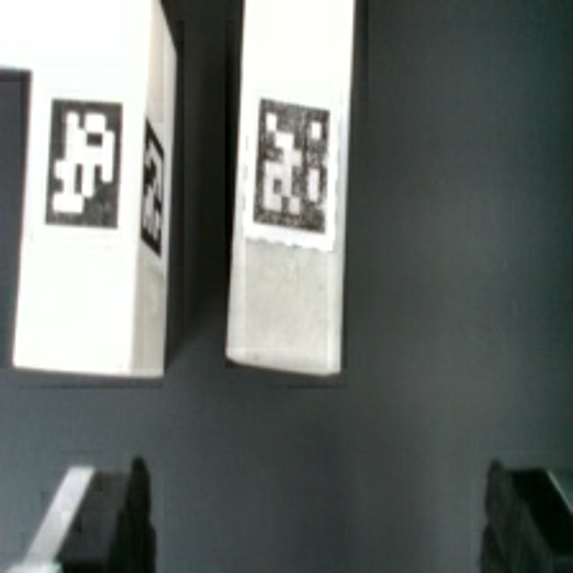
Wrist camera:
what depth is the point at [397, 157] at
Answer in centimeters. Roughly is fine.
about 14 cm

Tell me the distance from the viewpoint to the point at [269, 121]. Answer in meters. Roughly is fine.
about 0.10 m

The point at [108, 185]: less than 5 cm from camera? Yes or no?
no

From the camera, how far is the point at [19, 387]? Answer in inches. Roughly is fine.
about 5 in

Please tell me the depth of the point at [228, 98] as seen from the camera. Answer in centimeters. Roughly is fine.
about 14 cm

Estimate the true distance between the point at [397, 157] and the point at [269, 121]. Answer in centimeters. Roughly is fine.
about 6 cm

